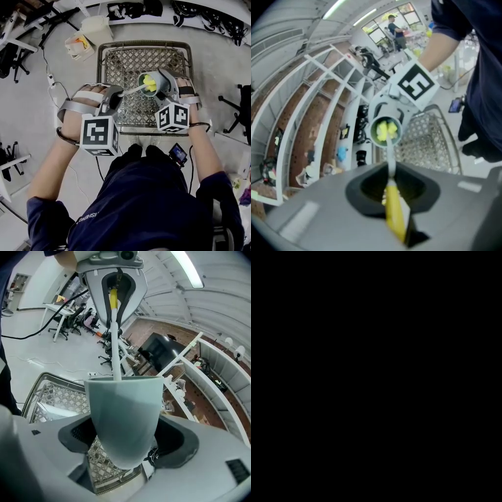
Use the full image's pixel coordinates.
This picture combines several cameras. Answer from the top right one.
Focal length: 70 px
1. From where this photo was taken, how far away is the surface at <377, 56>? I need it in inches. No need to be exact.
Close to 150 inches.
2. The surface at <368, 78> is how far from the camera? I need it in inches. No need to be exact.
The depth is 85 inches.
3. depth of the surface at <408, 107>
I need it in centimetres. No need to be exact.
17 centimetres, roughly.
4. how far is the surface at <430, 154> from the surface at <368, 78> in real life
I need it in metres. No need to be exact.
Just about 2.50 metres.
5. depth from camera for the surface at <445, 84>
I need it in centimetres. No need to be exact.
Estimated at 101 centimetres.
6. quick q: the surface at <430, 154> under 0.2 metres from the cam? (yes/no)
No.
